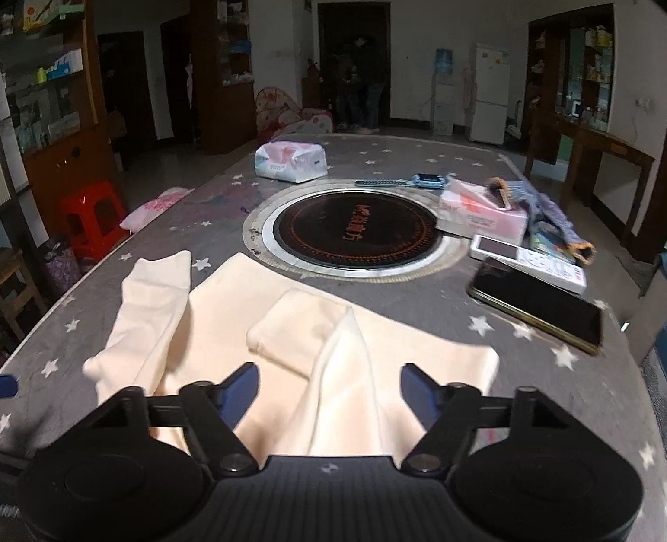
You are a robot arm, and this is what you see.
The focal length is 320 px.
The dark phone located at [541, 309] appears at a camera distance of 27.0 centimeters.
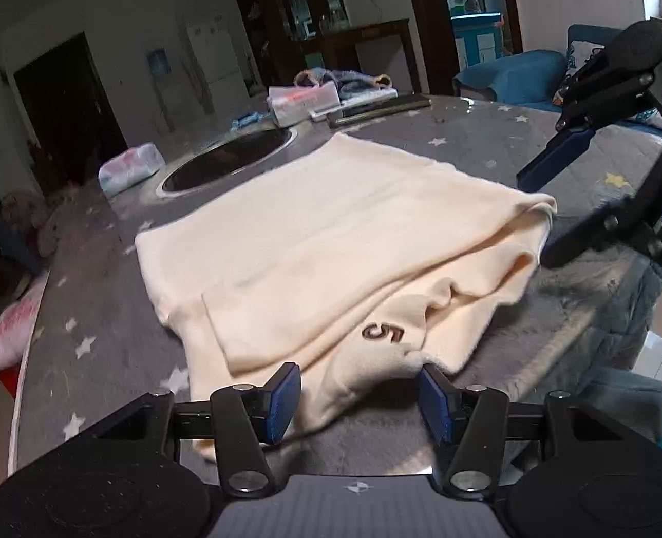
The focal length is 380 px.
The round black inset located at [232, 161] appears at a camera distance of 57.2 centimeters.
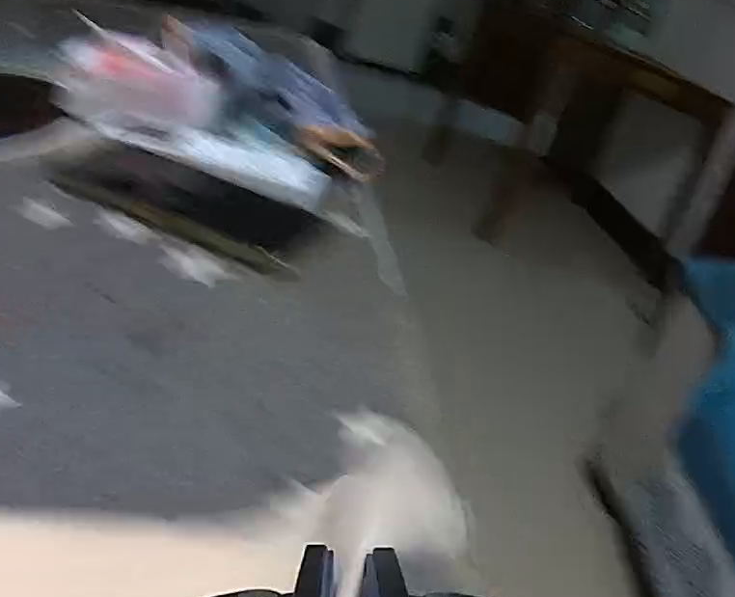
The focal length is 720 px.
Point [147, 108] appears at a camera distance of 46.6 centimeters.
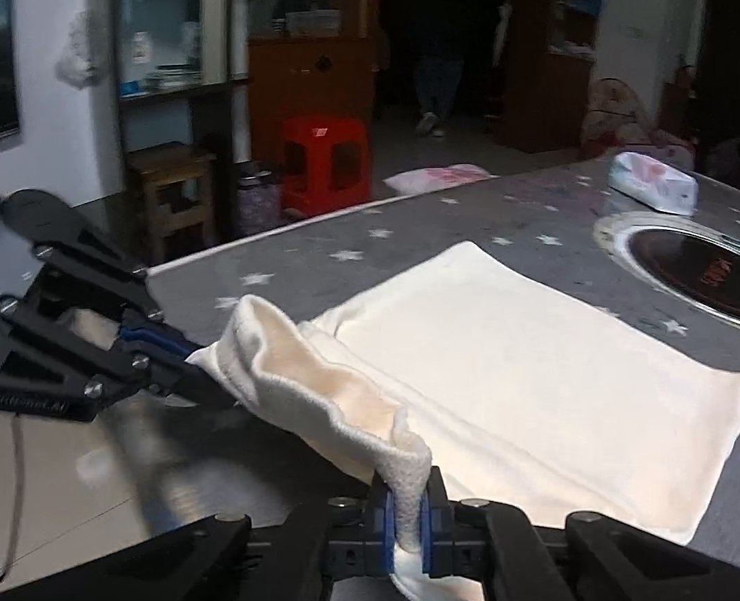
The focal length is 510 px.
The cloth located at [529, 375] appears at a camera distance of 31.5 centimeters.
